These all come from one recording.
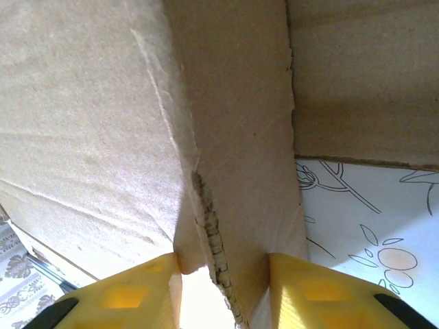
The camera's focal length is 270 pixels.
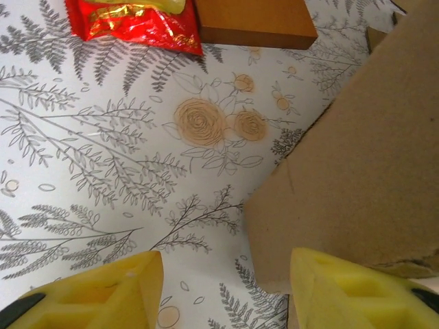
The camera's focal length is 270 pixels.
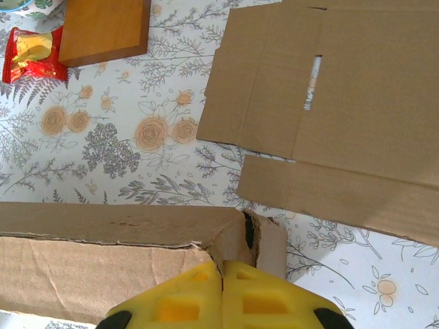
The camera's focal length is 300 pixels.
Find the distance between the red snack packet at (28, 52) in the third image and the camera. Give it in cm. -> 38.7
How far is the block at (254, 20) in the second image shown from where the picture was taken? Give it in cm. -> 23.0
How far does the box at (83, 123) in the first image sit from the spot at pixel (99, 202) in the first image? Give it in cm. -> 4.3
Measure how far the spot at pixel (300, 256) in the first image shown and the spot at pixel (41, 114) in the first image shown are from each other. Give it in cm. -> 14.2
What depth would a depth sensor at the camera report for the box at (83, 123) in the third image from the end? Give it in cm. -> 11.1
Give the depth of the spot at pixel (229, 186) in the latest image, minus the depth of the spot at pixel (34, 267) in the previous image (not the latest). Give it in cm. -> 15.2
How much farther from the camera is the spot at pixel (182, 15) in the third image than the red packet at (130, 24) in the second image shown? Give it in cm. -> 16.7
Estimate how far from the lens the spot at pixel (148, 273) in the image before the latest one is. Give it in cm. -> 7.9
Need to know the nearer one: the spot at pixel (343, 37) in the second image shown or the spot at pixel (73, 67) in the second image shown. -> spot at pixel (73, 67) in the second image shown
